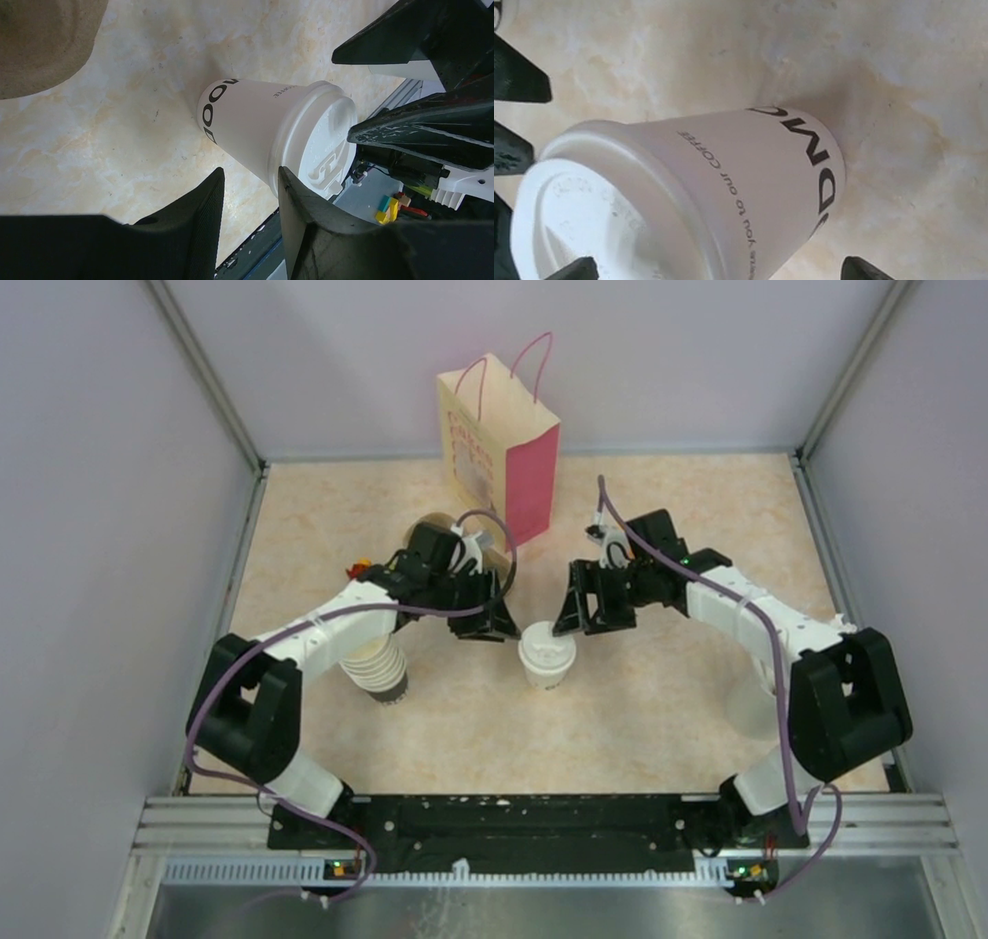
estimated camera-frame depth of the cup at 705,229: 14.4 cm.
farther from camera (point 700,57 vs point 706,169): Point 700,57.
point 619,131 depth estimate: 15.5 cm.
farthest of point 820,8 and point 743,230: Point 820,8.
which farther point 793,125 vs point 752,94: Point 752,94.
